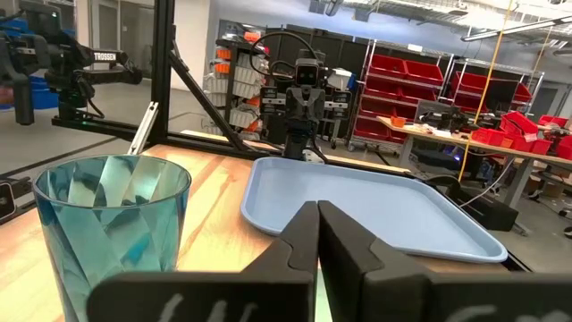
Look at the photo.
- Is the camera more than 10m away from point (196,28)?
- no
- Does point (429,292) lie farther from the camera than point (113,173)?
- no
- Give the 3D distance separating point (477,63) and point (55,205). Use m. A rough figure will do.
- 5.0m
